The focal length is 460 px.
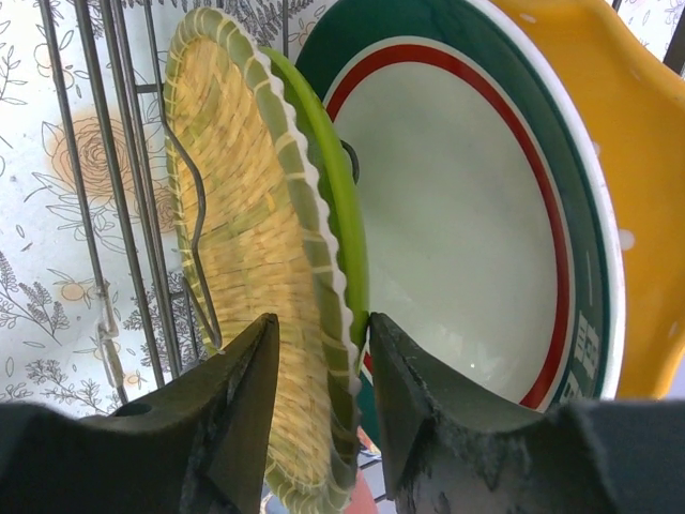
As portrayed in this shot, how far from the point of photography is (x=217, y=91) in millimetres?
159

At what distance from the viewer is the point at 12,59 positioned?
7.30 inches

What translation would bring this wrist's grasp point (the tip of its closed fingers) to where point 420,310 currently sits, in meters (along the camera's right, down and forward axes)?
(0.039, 0.002, 0.048)

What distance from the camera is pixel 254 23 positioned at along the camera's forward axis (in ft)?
0.738

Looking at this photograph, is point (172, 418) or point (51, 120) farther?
point (51, 120)

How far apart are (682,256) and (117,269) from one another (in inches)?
10.07

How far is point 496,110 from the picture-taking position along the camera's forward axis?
0.457 ft

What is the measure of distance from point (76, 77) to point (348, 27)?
12.2 cm

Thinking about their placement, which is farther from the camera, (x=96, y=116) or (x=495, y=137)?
(x=96, y=116)

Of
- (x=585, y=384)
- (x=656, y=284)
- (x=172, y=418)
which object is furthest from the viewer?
(x=656, y=284)

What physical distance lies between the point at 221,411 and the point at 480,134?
11.9cm

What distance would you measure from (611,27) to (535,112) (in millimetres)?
65

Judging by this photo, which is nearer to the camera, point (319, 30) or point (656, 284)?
point (656, 284)

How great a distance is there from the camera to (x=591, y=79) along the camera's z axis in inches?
6.52

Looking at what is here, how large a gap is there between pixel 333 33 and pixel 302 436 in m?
0.154

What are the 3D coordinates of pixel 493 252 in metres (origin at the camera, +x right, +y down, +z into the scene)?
(0.050, -0.002, 0.155)

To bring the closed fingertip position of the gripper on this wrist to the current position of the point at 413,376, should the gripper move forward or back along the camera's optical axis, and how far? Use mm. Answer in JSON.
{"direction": "back", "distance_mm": 60}

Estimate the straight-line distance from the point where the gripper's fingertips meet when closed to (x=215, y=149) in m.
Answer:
0.076

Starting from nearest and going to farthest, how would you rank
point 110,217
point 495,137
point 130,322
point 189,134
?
1. point 495,137
2. point 189,134
3. point 110,217
4. point 130,322

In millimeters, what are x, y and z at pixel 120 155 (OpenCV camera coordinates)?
(-110, -50, 224)

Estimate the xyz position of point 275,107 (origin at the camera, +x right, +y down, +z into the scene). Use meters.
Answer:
(-0.018, -0.040, 0.124)

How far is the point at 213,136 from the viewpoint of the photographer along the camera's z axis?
0.559 ft

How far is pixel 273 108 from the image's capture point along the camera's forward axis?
0.124 metres

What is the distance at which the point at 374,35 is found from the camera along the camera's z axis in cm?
17.1

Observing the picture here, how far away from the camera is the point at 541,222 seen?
13.5 cm

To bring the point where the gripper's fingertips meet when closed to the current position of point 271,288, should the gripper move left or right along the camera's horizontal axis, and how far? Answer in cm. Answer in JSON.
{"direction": "left", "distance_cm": 1.8}

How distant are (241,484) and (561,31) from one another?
0.177 metres
